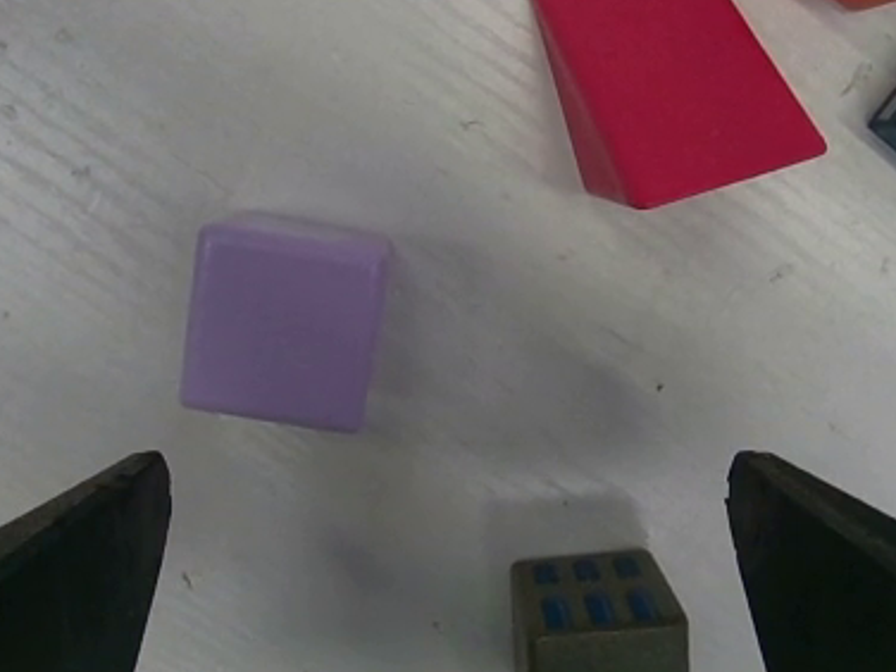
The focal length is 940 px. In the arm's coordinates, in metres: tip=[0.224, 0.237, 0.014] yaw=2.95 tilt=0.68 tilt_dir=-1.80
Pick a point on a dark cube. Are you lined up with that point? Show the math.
Dark cube: at (599, 623)
Going straight down, the gripper lands at: (450, 403)
Offset right in the picture ≈ 0.026 m
Offset up in the picture ≈ -0.032 m
Picture right, in the arm's axes = (cos(yaw), sin(yaw)) = (cos(2.95), sin(2.95)) = (-0.982, 0.190)
Picture up, in the arm's axes = (-sin(yaw), cos(yaw)) = (-0.190, -0.982)
Move = offset right · picture right + offset up · picture up = 0.026 · (-0.982, 0.190) + (-0.032) · (-0.190, -0.982) = (-0.019, 0.036) m
Target = tip + move = (0.224, 0.237) + (-0.019, 0.036) = (0.205, 0.273) m
Length of the move = √((-0.019)² + 0.036²) = 0.041 m
Lined up (within 0.02 m)? 0.041 ≥ 0.02, so no
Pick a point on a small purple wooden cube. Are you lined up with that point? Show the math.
Small purple wooden cube: at (287, 301)
Going straight down, the gripper lands at: (450, 403)
Offset right in the picture ≈ -0.025 m
Offset up in the picture ≈ 0.025 m
Picture right, in the arm's axes = (cos(yaw), sin(yaw)) = (cos(2.95), sin(2.95)) = (-0.982, 0.190)
Picture up, in the arm's axes = (-sin(yaw), cos(yaw)) = (-0.190, -0.982)
Move = offset right · picture right + offset up · picture up = -0.025 · (-0.982, 0.190) + 0.025 · (-0.190, -0.982) = (0.020, -0.029) m
Target = tip + move = (0.224, 0.237) + (0.020, -0.029) = (0.244, 0.208) m
Length of the move = √(0.020² + (-0.029)²) = 0.035 m
Lined up (within 0.02 m)? 0.035 ≥ 0.02, so no
